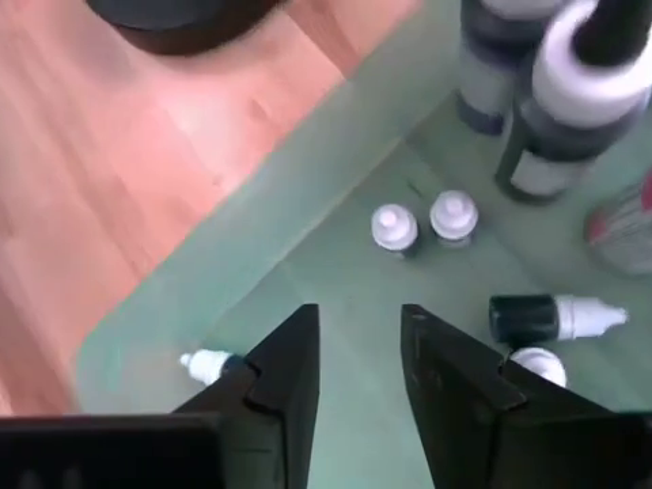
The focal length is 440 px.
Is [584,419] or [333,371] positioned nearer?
[584,419]

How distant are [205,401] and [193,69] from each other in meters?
0.239

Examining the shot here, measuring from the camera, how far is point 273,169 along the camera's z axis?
0.231 metres

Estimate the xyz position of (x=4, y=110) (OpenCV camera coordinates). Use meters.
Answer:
(-0.219, -0.091, 0.295)

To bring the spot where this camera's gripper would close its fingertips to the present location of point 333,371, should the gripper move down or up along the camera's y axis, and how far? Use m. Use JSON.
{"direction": "down", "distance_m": 0.041}

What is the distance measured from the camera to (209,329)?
227 mm

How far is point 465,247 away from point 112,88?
0.230 metres

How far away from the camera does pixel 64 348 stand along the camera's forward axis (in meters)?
0.251

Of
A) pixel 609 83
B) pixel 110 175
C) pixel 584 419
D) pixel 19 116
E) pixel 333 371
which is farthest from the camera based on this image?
pixel 19 116

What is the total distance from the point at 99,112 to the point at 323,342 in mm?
199

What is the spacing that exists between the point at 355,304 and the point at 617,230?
10.9 cm

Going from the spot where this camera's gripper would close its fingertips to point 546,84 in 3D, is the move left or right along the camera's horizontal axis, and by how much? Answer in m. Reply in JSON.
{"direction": "right", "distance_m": 0.046}

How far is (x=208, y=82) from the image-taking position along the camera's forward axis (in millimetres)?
251

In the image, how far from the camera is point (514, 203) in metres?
0.196

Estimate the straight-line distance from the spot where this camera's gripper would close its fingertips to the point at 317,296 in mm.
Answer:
106

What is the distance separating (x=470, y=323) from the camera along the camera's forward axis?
19.4 centimetres

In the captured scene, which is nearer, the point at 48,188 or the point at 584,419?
the point at 584,419

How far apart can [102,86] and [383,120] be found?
0.595 feet

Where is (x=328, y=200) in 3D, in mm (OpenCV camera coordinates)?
(1, -22, 220)

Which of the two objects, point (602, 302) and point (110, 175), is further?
point (110, 175)

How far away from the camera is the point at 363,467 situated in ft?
0.648

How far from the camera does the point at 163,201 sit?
9.74 inches

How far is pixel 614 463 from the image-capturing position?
39 mm

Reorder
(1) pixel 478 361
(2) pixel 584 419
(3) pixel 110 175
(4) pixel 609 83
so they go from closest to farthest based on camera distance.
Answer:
(2) pixel 584 419, (1) pixel 478 361, (4) pixel 609 83, (3) pixel 110 175

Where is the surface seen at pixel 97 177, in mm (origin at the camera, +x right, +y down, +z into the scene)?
(-138, -41, 264)

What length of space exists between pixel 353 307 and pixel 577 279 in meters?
0.097

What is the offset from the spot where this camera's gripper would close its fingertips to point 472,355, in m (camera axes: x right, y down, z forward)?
(0.015, 0.000, -0.034)
